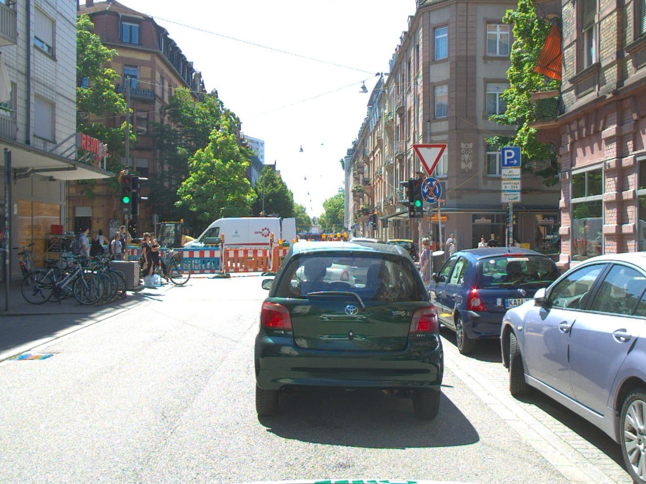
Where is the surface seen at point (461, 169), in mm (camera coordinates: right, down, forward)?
(8537, -4241, 39962)

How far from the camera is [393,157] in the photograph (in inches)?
2241

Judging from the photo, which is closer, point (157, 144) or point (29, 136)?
point (29, 136)

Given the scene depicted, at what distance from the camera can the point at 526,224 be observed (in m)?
39.9

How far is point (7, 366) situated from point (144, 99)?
46233 millimetres

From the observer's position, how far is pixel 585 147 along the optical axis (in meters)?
16.3

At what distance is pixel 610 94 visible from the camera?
47.8ft

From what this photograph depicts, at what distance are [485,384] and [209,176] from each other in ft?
137

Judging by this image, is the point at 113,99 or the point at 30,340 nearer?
the point at 30,340

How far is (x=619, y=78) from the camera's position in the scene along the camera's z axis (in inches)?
573

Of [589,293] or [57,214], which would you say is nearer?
[589,293]

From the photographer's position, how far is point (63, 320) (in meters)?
12.7

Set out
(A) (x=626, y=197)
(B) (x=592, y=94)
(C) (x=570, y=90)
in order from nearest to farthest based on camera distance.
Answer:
(A) (x=626, y=197) → (B) (x=592, y=94) → (C) (x=570, y=90)

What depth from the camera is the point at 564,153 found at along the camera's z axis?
17.6m

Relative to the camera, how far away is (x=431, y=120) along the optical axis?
136 ft

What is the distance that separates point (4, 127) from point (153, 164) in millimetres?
35657

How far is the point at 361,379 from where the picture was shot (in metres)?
5.19

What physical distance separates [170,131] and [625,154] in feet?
136

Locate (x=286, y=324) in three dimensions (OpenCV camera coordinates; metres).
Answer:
(-0.30, 0.65, 5.35)

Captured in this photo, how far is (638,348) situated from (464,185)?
36530 millimetres

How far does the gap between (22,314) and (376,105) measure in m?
60.3

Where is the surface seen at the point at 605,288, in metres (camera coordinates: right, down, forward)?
(2.23, 0.35, 5.11)

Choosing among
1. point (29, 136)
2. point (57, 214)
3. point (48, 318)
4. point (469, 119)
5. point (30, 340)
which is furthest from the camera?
point (469, 119)
